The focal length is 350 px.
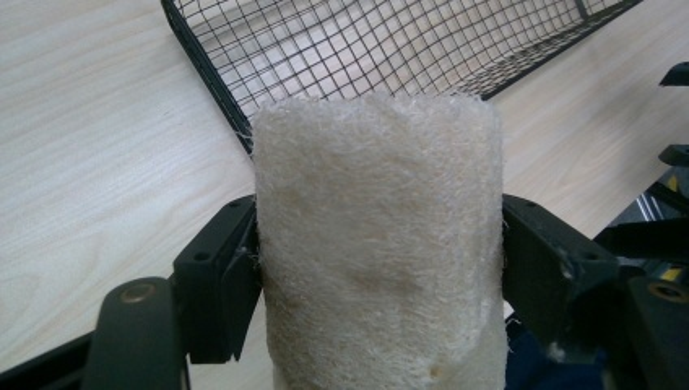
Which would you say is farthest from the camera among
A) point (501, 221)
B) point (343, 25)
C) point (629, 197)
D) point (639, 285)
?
point (629, 197)

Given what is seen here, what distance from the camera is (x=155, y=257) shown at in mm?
238

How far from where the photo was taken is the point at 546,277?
0.072 m

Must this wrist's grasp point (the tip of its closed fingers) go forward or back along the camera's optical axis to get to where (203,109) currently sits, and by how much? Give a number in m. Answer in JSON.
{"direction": "forward", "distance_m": 0.134}

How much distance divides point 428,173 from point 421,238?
0.043 feet

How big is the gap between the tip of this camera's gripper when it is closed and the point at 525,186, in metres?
0.277

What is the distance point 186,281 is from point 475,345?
61mm

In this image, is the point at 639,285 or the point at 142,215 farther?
the point at 142,215

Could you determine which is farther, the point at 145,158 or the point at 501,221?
the point at 145,158

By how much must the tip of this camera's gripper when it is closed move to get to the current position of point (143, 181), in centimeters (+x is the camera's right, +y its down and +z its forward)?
(-14.5, -1.6, 12.3)

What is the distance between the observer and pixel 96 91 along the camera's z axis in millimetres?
226

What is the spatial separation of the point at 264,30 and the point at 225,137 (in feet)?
0.278

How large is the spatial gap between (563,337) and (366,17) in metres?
0.276

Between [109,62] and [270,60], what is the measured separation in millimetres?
105

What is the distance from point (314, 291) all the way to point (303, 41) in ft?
0.777

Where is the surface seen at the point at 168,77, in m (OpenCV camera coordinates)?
(-0.119, -0.080, 0.239)

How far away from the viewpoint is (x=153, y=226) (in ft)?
0.780

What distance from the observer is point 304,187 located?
0.240ft

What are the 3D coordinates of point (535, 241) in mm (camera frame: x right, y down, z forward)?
(41, 10, 75)

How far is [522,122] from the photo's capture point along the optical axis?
0.333 m

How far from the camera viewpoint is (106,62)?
0.747 ft

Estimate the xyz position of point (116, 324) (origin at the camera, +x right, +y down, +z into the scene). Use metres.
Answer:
(-0.037, 0.021, 0.057)

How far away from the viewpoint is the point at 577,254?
0.221ft

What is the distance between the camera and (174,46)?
9.44 inches

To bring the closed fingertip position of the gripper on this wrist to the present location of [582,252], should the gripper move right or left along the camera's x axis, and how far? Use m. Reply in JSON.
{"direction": "right", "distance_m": 0.036}

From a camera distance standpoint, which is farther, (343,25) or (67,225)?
(343,25)

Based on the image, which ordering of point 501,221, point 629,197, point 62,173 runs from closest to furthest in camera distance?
point 501,221 → point 62,173 → point 629,197
